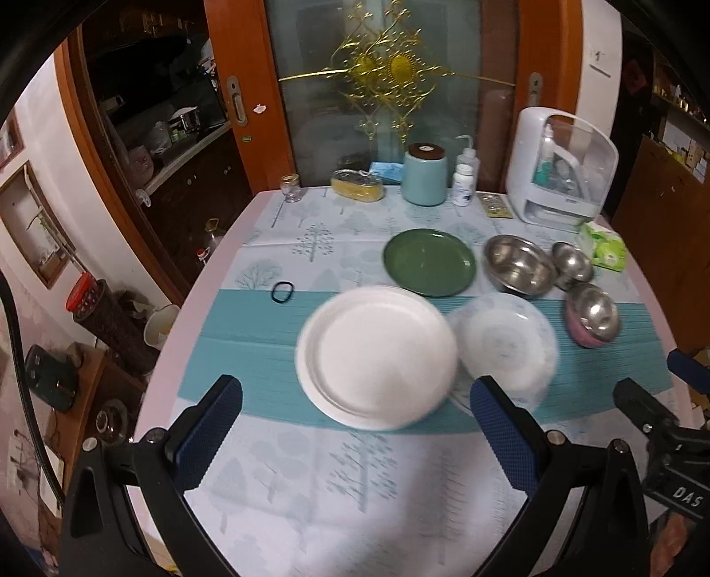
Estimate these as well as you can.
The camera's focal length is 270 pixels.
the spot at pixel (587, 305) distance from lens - 34.5 cm
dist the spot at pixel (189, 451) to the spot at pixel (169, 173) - 151.5 cm
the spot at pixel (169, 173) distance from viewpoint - 106.4 cm
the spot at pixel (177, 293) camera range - 117.8 cm
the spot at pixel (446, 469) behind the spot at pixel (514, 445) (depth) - 20.5 cm
